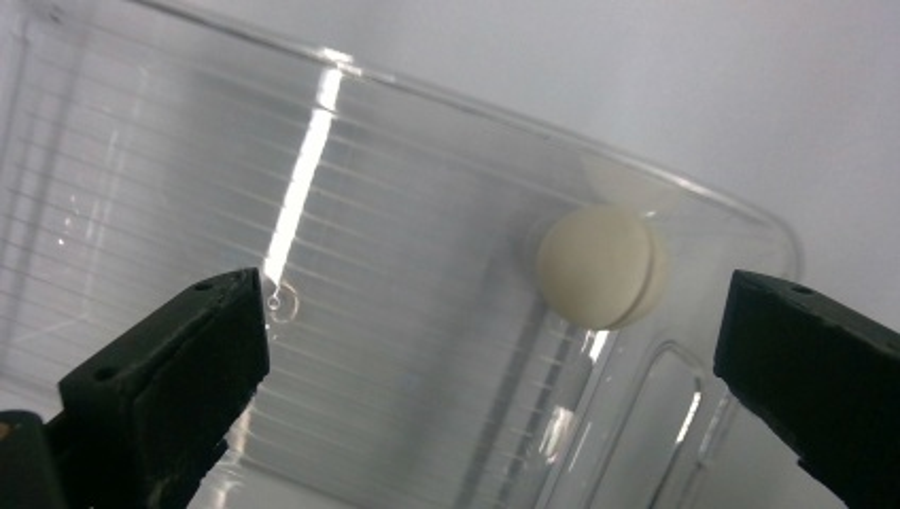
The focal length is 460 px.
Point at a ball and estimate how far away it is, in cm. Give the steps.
Position in the image: (599, 264)
Edges: (543, 296), (657, 239)
Size in pixels = √((657 - 543)² + (296 - 239)²) = 127 px
Actual size ≈ 3.8 cm
Distance from the camera = focal length × actual size / size in pixels = 460 × 3.8 / 127 = 13.8 cm
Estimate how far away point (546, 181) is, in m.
0.175
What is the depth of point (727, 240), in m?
0.175
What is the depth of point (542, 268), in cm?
15.0
